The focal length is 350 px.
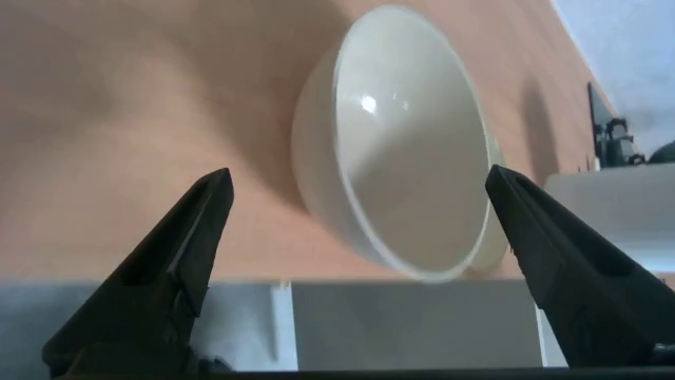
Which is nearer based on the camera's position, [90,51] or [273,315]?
[90,51]

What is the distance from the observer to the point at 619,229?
457 millimetres

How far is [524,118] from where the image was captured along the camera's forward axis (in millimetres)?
562

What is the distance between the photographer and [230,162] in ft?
0.552

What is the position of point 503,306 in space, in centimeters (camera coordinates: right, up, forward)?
(27.2, -18.4, 55.8)

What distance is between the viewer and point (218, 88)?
0.171 metres

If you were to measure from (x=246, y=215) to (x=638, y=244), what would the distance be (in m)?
0.519

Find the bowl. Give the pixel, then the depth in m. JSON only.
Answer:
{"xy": [401, 158], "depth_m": 0.249}

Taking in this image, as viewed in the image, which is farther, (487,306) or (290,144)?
(487,306)

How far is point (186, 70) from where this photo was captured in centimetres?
16.1

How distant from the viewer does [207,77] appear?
0.549ft

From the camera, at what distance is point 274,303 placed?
40.33 inches

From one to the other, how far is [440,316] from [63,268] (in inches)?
24.85

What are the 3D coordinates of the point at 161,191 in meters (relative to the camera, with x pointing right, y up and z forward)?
(-0.073, 0.001, 0.144)

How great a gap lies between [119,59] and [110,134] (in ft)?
0.108

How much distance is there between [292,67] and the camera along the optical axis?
209mm

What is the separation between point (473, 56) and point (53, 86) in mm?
438

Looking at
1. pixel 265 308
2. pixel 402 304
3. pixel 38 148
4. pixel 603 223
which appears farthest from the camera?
pixel 265 308
